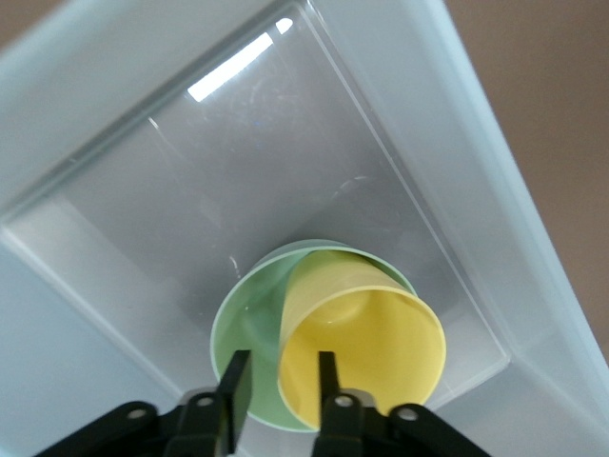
Give me the side offset to the pale mint-green bowl at [244, 334], measured from the fingertips. A rough figure will do.
Answer: Approximately 0.03 metres to the left.
How far forward along the gripper's pointing direction does the pale mint-green bowl at [244, 334] sit relative to the gripper's fingertips? A rough figure will do.
Answer: About 0.07 metres.
